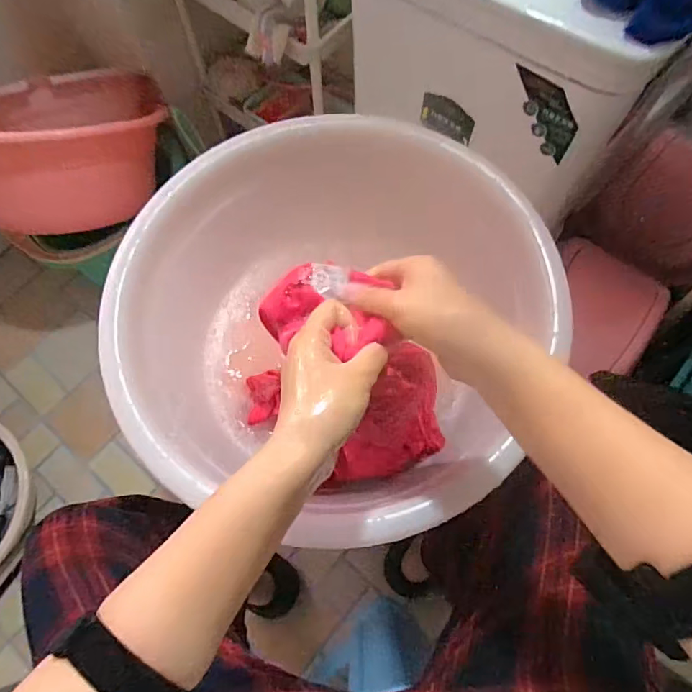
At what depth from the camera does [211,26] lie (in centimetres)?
93.1

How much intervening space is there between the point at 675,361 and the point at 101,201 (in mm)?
1191

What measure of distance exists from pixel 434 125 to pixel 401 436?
41.2 centimetres

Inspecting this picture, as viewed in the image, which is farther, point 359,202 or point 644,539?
point 359,202

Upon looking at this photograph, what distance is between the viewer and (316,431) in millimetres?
308

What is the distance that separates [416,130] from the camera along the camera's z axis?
1.954ft

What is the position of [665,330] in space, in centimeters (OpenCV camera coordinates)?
(53.9, -2.6, 83.3)

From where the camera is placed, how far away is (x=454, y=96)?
1.986ft

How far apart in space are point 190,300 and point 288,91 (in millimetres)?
658

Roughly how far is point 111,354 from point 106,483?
2.545 ft

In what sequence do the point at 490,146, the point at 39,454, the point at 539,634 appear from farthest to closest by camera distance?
the point at 39,454
the point at 490,146
the point at 539,634

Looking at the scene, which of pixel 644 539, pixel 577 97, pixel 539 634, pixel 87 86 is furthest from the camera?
pixel 87 86

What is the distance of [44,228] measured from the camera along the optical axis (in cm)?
106.4

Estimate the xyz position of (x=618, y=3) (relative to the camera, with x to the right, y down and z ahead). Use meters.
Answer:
(0.252, -0.317, 0.457)

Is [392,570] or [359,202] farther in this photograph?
[392,570]

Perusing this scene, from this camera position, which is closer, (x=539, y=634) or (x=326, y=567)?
(x=539, y=634)

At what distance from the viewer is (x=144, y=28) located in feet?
3.067

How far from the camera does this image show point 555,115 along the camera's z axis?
1.762ft

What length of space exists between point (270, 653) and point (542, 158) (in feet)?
3.099

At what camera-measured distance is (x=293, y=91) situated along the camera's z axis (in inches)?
41.09

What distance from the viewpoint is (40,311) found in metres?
1.238

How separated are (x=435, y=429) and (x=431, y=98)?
0.419m

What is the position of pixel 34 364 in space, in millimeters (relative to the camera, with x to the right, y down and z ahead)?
(-728, 43, 1156)
